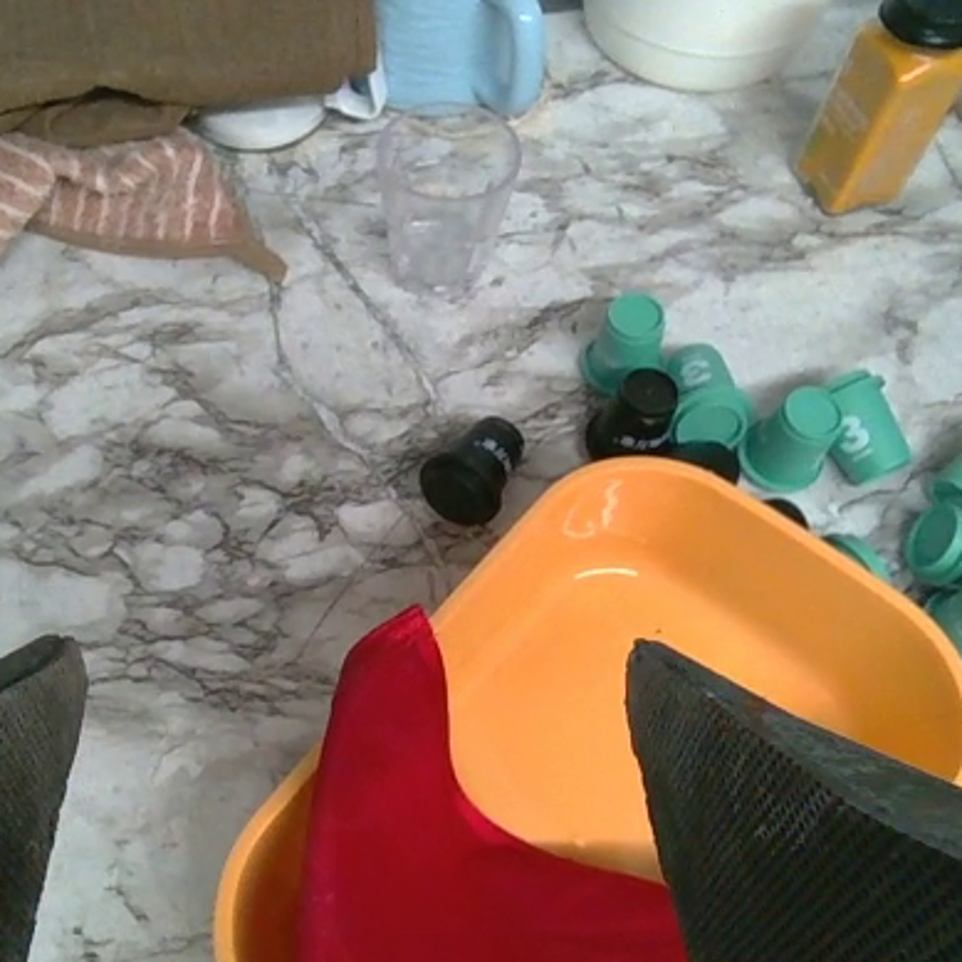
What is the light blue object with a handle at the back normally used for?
Holding or pouring drinks

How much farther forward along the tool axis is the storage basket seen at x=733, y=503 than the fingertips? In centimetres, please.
15.0

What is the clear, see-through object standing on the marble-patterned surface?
It is an empty transparent cup.

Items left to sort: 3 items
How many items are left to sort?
3 items

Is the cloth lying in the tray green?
No, that cloth is red.

